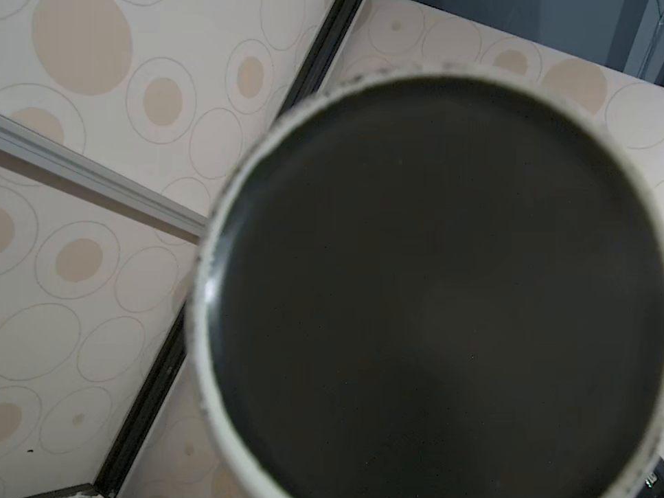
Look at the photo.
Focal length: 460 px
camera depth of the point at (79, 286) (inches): 28
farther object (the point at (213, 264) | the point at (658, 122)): point at (658, 122)
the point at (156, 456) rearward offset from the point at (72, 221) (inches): 7
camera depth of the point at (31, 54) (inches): 23
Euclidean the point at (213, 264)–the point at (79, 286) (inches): 28
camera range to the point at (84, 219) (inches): 27
